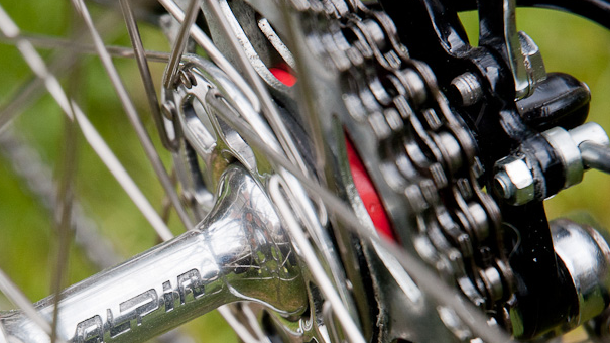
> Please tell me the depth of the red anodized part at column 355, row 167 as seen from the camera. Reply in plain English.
Its depth is about 0.230 m.
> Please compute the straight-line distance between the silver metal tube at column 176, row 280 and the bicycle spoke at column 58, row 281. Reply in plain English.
I get 0.035 m.
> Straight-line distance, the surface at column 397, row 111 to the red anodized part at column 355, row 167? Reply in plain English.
About 0.013 m.
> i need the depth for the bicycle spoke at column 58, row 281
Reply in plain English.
It's roughly 0.214 m from the lens.
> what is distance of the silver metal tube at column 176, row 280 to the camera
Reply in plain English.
I'd say 0.243 m.
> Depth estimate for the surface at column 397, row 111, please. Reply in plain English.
I'd estimate 0.225 m.
